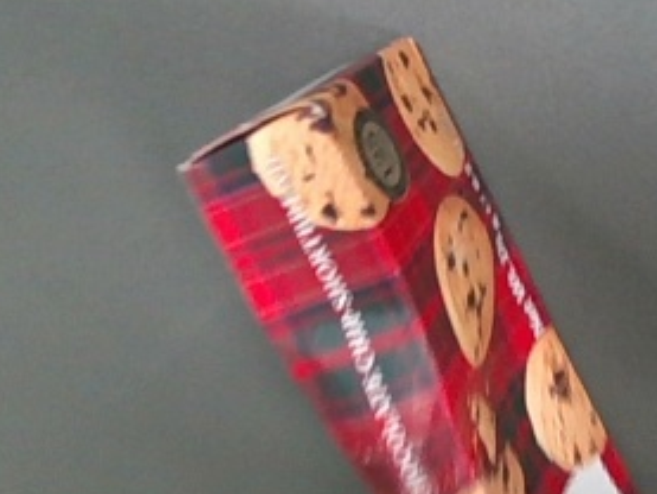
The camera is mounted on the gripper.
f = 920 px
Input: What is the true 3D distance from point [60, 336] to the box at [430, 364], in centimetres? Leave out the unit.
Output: 19.6
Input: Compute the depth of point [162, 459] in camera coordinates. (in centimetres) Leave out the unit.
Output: 38.9
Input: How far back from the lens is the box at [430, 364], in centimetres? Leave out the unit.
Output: 23.8
